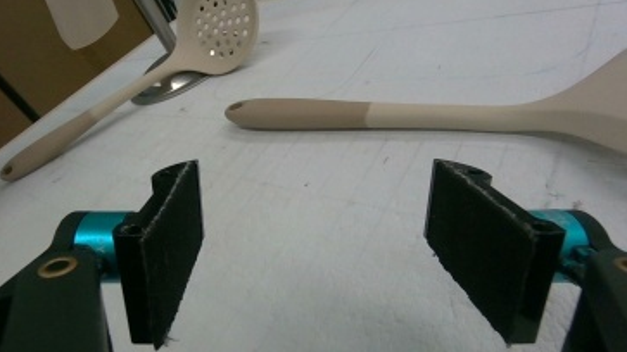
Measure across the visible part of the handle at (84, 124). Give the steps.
Physical span: about 21.4 cm
Edge pixels: (1, 177), (174, 69)
Span in the image = sqrt((174 - 1)^2 + (177 - 69)^2) = 204 px
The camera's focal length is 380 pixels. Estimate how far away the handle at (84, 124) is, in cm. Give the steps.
Depth = focal length * physical span / span in the image = 380 * 21.4 / 204 = 39.9 cm
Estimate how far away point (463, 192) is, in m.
0.085
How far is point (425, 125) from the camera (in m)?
0.197
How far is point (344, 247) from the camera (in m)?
0.167
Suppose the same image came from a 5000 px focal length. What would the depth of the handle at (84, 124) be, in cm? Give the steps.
Depth = focal length * physical span / span in the image = 5000 * 21.4 / 204 = 524.5 cm
